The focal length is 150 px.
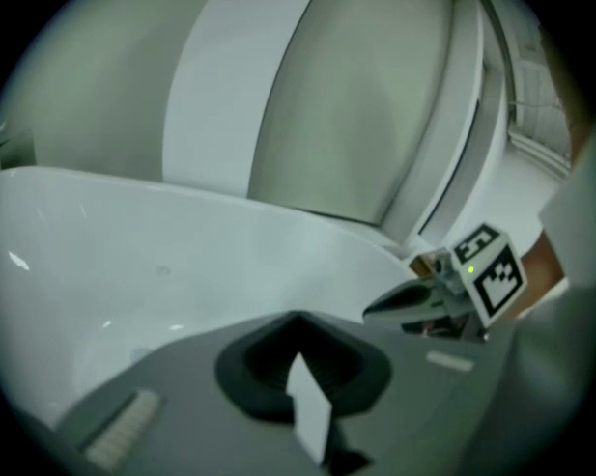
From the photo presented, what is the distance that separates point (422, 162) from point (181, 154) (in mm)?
1011

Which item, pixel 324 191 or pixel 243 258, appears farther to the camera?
pixel 324 191

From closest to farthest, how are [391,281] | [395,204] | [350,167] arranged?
[391,281] → [350,167] → [395,204]

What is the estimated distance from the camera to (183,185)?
10.89 inches

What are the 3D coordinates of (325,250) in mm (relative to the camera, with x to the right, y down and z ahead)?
(76, 35, 403)

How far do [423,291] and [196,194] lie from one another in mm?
410

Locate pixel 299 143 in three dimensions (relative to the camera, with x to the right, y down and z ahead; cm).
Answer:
(0.7, -32.7, 45.3)

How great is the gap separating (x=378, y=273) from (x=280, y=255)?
0.267 meters

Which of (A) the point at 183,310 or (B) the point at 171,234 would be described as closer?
(B) the point at 171,234

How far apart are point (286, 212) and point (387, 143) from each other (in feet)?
2.002

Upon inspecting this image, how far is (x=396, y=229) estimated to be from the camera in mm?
750

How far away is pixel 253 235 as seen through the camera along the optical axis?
0.341 meters

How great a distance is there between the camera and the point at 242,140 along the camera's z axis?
0.273 meters

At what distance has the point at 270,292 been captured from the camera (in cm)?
45.7

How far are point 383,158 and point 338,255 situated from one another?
0.545 metres

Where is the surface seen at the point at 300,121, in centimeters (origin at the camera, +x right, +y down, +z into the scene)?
(1.0, -38.7, 40.7)

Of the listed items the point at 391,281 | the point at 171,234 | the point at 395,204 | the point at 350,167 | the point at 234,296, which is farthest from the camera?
the point at 395,204

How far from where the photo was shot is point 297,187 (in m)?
0.551

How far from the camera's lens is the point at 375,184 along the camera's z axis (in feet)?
2.160

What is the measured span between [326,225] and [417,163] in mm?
733

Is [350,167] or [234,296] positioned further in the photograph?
[350,167]

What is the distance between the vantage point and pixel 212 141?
0.822 ft

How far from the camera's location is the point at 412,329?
124 mm
